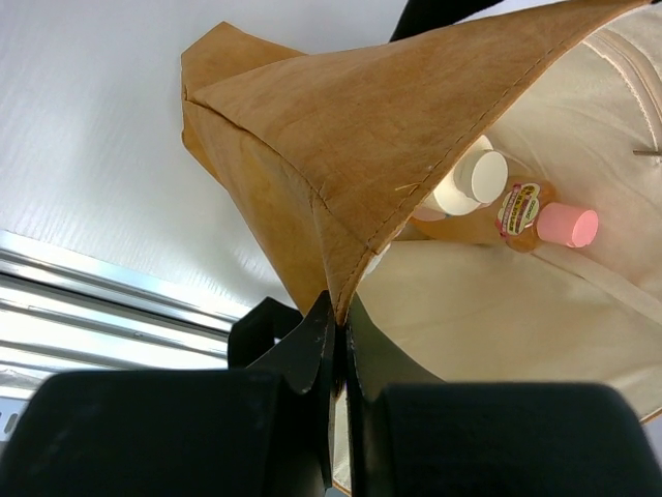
What's the fingertip-to-target distance if the target is the orange bottle (inches)? Leave out the unit.
9.1
What's the fingertip-to-target distance if the target is the canvas bag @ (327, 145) (inches)? Leave out the unit.
2.3
